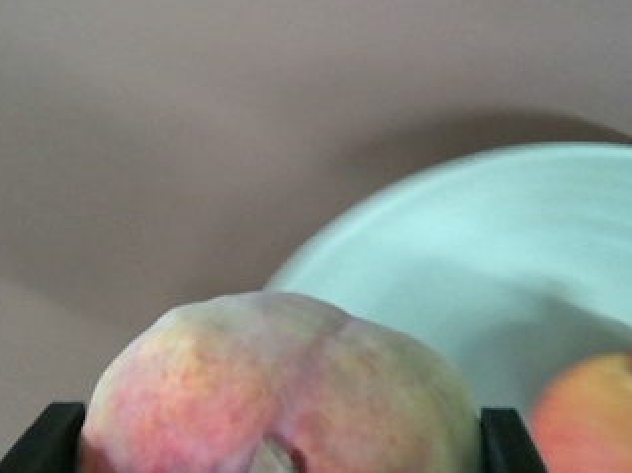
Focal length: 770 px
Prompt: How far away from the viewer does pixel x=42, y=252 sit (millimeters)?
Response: ~275 mm

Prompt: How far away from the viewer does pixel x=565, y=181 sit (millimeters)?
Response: ~239 mm

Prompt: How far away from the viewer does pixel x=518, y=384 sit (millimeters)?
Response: ~274 mm

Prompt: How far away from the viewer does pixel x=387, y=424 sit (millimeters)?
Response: ~137 mm

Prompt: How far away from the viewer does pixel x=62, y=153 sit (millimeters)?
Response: ~261 mm

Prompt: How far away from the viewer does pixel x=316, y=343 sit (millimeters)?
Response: ~146 mm

